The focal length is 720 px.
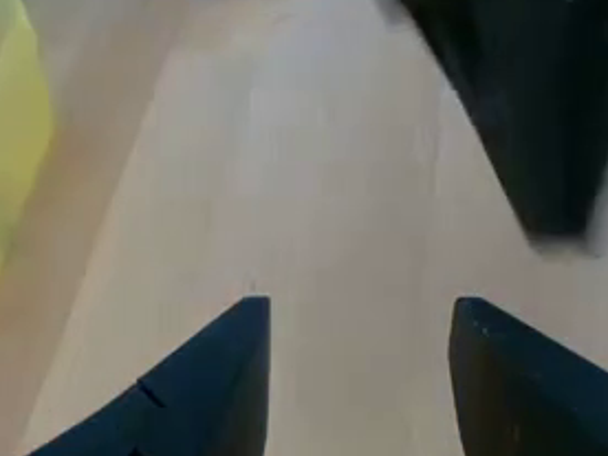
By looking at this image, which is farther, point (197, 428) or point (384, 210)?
point (384, 210)

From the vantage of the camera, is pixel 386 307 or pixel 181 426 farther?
pixel 386 307

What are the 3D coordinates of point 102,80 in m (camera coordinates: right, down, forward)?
(-0.104, -0.076, 0.365)

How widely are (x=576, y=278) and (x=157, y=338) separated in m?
0.17

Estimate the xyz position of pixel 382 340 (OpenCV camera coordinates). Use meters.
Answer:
(0.031, 0.044, 0.283)

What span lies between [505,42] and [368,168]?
157 mm

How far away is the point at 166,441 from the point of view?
0.06 metres

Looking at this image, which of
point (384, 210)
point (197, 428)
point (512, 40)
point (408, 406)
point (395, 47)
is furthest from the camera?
point (395, 47)

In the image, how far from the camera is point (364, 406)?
0.27m

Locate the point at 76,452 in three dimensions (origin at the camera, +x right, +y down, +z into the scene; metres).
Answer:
(-0.020, 0.020, 0.063)

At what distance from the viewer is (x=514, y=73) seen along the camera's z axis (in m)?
0.17

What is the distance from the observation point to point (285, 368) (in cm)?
27.9

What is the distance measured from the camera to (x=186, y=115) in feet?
1.15

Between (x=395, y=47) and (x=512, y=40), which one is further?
(x=395, y=47)

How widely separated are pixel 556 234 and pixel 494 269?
0.12 meters

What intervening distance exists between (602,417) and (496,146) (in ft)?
0.41

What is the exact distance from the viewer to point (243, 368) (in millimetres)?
82

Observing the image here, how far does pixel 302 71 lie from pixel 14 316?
7.03 inches

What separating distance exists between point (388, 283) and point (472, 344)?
201mm

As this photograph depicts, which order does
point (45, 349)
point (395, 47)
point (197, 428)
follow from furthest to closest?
point (395, 47), point (45, 349), point (197, 428)

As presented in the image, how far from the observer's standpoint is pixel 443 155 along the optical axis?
32.7cm

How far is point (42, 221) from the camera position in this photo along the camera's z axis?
1.054 ft

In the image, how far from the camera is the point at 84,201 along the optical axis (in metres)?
0.33
